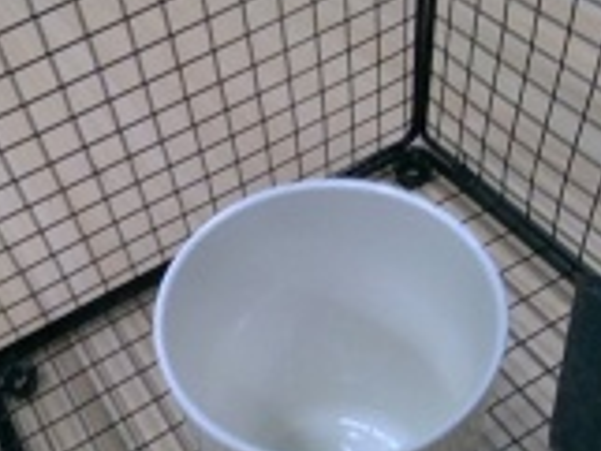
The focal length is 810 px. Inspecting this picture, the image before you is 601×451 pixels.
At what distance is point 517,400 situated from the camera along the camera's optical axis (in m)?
0.28

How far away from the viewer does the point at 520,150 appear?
350 mm

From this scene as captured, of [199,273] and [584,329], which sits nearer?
[584,329]

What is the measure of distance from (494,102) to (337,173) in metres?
0.08

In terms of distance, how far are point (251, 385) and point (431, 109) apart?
7.28 inches

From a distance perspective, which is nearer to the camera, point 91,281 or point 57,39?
point 91,281

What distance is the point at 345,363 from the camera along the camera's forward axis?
23.9cm

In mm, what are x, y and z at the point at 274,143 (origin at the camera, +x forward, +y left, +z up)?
(361, 13, 36)

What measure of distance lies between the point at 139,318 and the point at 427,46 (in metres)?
0.15

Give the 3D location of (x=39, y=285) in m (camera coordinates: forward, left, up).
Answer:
(0.321, 0.107, -0.025)

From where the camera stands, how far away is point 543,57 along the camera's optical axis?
385 millimetres

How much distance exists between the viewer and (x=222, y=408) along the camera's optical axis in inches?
8.33

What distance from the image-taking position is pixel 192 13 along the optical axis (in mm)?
435

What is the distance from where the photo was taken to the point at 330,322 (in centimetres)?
22.5

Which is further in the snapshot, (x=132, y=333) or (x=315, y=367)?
(x=132, y=333)

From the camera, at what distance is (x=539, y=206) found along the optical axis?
1.079 ft

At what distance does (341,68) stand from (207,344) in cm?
22.5

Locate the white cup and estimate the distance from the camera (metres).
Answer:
(334, 374), 0.244 metres
